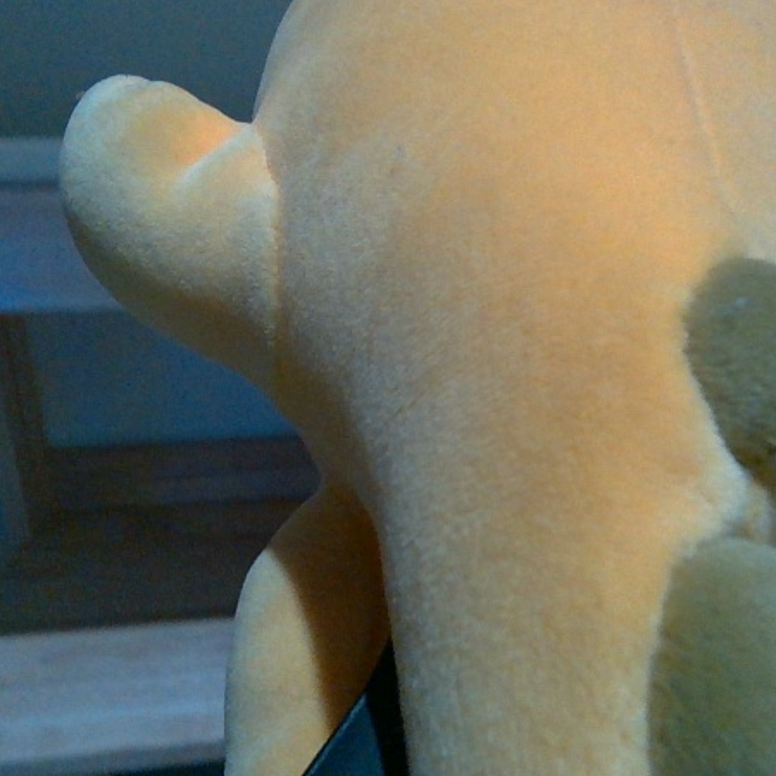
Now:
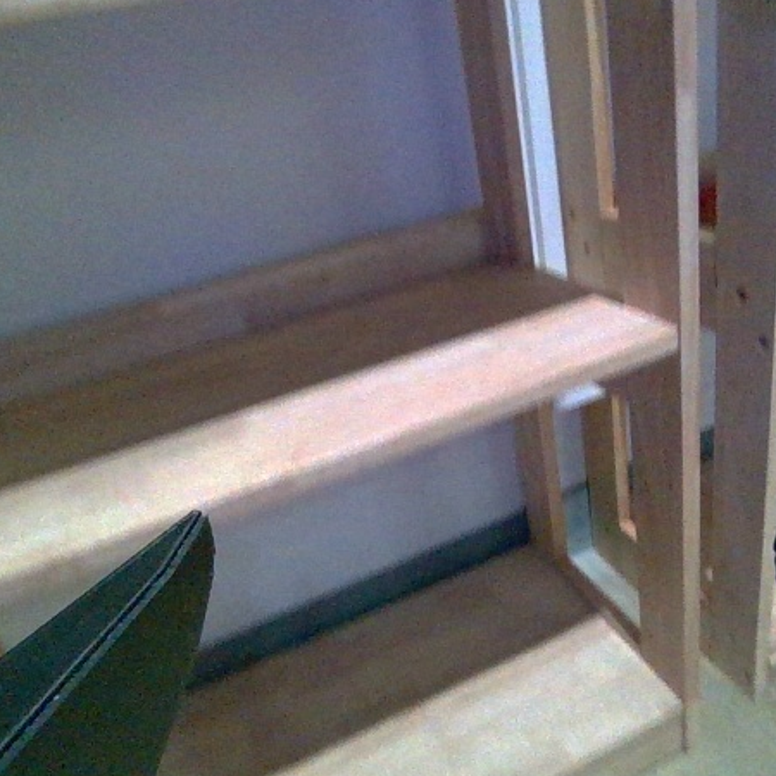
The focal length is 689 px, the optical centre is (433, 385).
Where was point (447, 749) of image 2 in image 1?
out of view
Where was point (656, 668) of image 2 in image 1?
out of view
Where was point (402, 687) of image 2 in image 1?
out of view
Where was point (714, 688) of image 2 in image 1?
out of view
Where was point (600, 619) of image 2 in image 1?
out of view
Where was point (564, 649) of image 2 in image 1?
out of view
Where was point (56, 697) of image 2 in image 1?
on the gripper
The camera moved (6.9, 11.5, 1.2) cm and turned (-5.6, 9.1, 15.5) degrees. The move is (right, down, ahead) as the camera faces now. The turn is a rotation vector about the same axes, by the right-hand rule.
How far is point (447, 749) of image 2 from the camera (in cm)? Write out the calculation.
Match in image 1: out of view, so can't triangulate
Depth: about 66.4 cm
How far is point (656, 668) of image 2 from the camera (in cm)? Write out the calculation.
Match in image 1: out of view, so can't triangulate
Depth: about 69.2 cm
